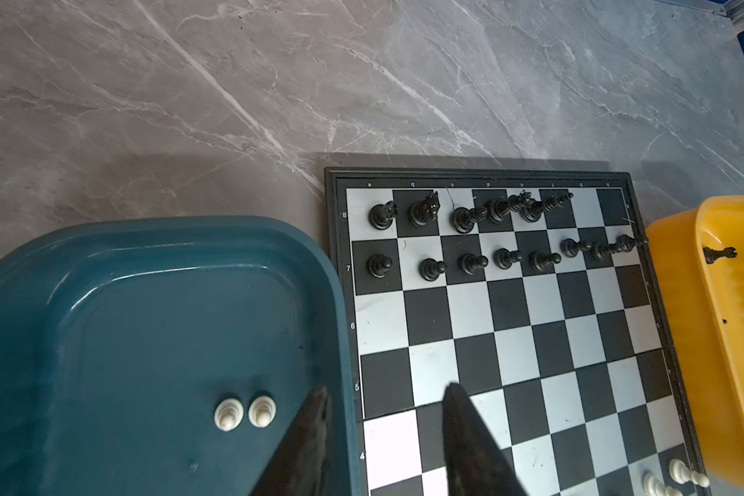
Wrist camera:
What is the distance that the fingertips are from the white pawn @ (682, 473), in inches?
14.0 inches
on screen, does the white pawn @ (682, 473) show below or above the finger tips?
below
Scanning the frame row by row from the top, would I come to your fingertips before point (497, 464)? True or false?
true
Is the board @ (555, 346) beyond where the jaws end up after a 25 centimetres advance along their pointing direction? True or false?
false
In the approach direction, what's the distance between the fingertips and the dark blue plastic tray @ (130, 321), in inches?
4.1 inches
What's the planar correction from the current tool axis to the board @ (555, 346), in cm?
13.8 centimetres to the right, 14.7 centimetres down
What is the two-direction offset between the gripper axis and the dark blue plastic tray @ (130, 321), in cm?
15.1 centimetres to the left, 7.2 centimetres down
